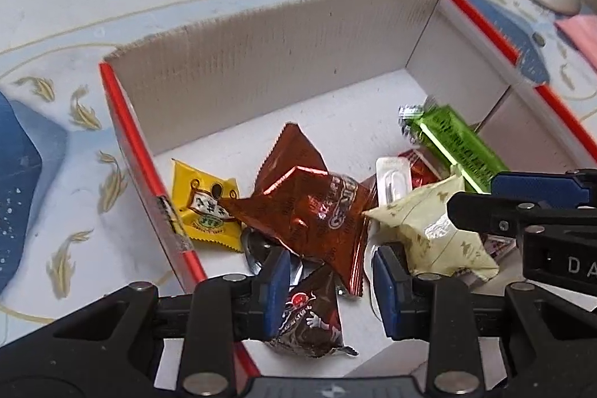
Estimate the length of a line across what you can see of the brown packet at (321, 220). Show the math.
True size ≈ 8.6 cm
Opposite edges: (261, 168), (363, 256)
Size in the image = sqrt((363 - 261)^2 + (256 - 168)^2) = 135 px
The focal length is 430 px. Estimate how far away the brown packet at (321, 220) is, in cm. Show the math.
Distance from the camera = focal length * true size / size in the image = 430 * 8.6 / 135 = 27.4 cm
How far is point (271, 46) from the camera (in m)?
0.289
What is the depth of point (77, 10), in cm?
36.5
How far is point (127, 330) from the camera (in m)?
0.074
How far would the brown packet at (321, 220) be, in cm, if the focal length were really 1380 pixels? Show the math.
Distance from the camera = focal length * true size / size in the image = 1380 * 8.6 / 135 = 87.9 cm
